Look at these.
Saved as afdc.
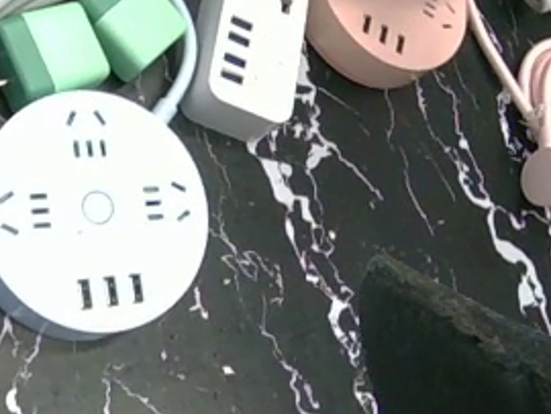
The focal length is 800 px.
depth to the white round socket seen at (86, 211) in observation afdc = 33.6 cm.
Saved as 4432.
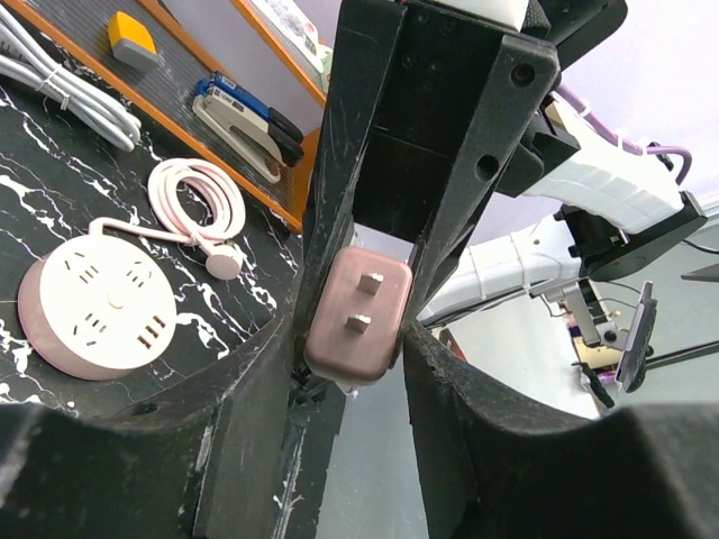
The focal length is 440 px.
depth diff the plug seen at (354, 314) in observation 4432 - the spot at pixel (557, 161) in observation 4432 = -15.7 cm.
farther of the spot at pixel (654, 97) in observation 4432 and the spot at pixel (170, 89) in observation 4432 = The spot at pixel (654, 97) in observation 4432.
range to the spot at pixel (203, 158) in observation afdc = 40.9 cm.
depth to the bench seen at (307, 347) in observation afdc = 41.8 cm.
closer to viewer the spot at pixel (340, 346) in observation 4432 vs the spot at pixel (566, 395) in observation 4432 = The spot at pixel (340, 346) in observation 4432.
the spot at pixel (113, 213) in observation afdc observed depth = 34.3 cm.
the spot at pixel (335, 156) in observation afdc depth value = 45.7 cm.
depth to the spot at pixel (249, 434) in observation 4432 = 8.8 cm.
